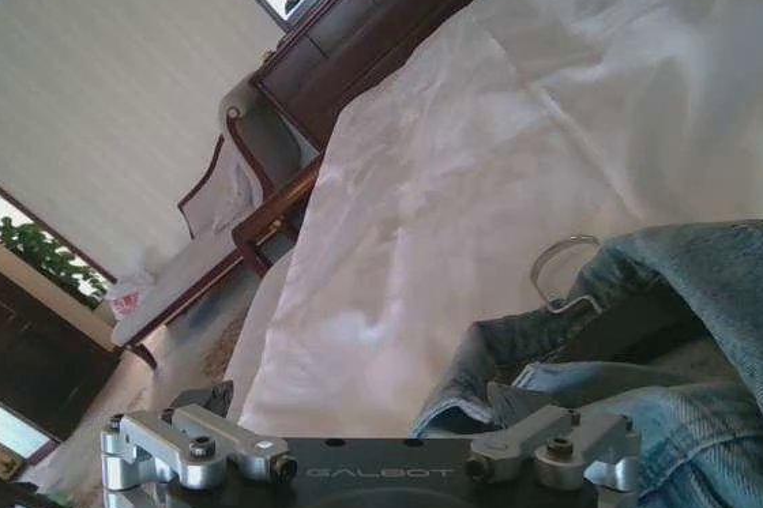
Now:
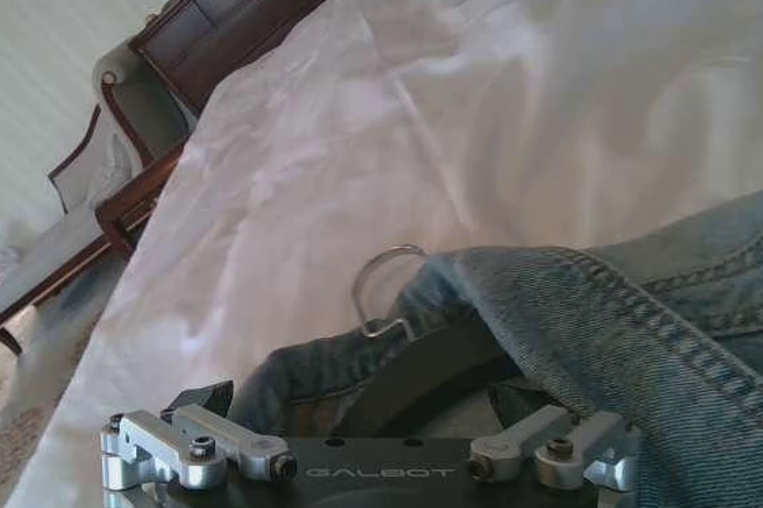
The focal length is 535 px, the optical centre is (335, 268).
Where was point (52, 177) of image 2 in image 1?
[181, 206]
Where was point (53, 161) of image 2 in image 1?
[181, 191]
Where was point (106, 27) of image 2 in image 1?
[228, 67]
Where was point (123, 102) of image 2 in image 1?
[245, 134]
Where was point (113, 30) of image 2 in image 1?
[234, 69]
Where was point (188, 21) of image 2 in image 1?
[302, 54]
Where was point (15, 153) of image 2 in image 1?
[150, 186]
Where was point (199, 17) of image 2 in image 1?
[312, 49]
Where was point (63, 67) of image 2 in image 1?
[190, 106]
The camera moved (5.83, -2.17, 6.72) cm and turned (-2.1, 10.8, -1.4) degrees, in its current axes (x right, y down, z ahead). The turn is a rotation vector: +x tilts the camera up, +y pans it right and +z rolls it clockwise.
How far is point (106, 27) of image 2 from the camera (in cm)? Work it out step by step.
Match in image 1: (228, 67)
Lens distortion: small
Without the rotation = (228, 67) rotated by (2.1, -10.8, 1.4) degrees = (121, 28)
Shift in x = 121 - 106 = 15 px
Pixels from centre = 121 - 335 = -214 px
Depth = (focal length × move right - pixels from centre × move ahead) / shift = (535 × 5.83 - (-214) × 6.72) / 15 = (3119.05 - (-1438.08)) / 15 = 4557.13 / 15 = 303.8 cm
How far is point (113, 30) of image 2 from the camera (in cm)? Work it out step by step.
Match in image 1: (234, 69)
Lens distortion: small
Without the rotation = (234, 69) rotated by (2.1, -10.8, 1.4) degrees = (128, 31)
Shift in x = 128 - 113 = 15 px
Pixels from centre = 128 - 335 = -207 px
Depth = (focal length × move right - pixels from centre × move ahead) / shift = (535 × 5.83 - (-207) × 6.72) / 15 = (3119.05 - (-1391.04)) / 15 = 4510.09 / 15 = 300.7 cm
